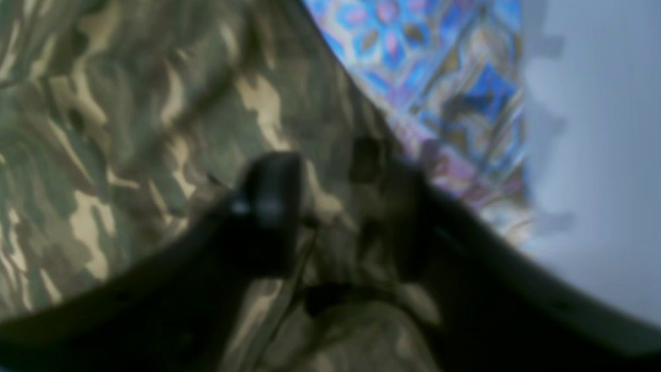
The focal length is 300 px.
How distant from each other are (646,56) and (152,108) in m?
0.333

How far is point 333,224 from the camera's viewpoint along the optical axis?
0.630 feet

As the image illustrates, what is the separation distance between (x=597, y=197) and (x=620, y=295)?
0.258ft

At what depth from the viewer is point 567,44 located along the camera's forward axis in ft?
0.649

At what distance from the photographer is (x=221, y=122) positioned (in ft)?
0.680

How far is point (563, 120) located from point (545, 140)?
1.8cm

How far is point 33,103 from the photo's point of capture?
0.665ft

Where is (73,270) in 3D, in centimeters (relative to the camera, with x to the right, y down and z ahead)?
(-18.5, 6.1, 22.0)

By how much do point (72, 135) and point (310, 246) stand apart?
0.176 meters

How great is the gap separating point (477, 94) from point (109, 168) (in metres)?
0.256

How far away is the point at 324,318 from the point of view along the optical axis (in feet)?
0.665

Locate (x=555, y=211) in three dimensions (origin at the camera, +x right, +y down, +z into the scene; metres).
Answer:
(0.161, 0.019, 0.210)

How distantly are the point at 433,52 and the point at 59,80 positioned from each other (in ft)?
0.805

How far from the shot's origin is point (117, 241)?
217 mm

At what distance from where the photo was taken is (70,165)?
0.209 m

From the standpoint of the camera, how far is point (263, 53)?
0.658 feet

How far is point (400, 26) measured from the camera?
0.198 metres

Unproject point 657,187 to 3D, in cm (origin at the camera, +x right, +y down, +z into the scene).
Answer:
(23.1, 0.1, 20.4)
